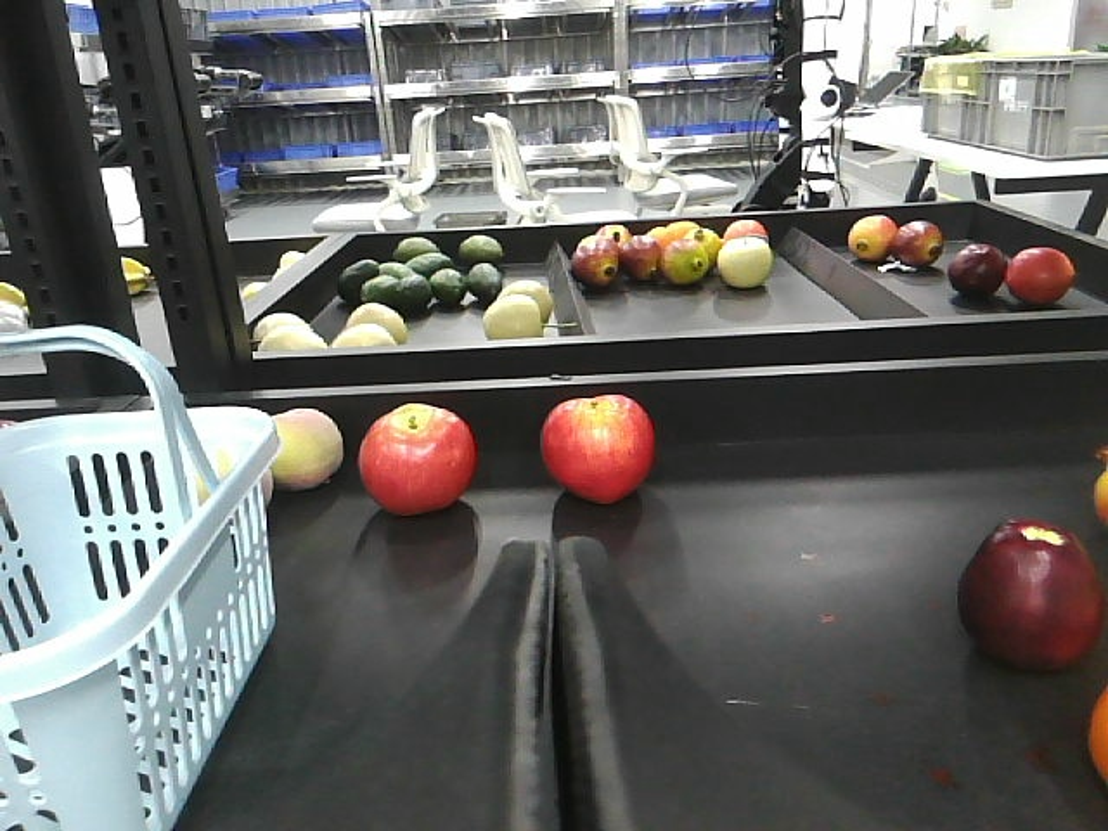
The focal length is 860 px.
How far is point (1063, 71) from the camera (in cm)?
185.7
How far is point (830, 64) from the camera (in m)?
2.09
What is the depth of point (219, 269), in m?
0.87
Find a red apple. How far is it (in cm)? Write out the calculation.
Location: (598, 440)
Opposite edges: (541, 449), (653, 449)
Size in the image = 653 - 541 = 112 px
Real size ≈ 9.6 cm
Distance from the camera = focal length × real size / size in the image = 860 × 9.6 / 112 = 73.7 cm
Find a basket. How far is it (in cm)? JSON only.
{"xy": [135, 601], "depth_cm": 36.5}
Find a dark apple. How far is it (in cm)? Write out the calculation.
Location: (975, 272)
Opposite edges: (959, 251), (996, 288)
Size in the image = √((996 - 959)² + (288 - 251)²) = 52 px
Real size ≈ 7.0 cm
Distance from the camera = focal length × real size / size in the image = 860 × 7.0 / 52 = 115.8 cm
